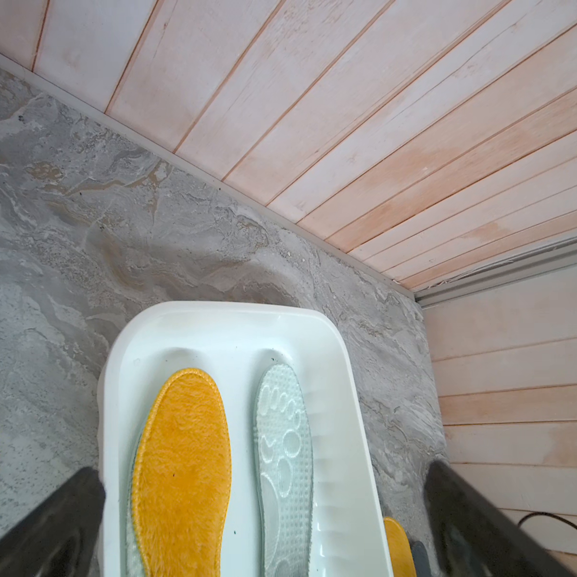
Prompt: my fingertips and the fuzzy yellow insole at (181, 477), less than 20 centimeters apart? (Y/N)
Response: Y

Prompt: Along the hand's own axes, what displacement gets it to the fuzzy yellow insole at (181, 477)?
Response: 6.1 centimeters to the left / 13.1 centimeters down / 9.3 centimeters forward

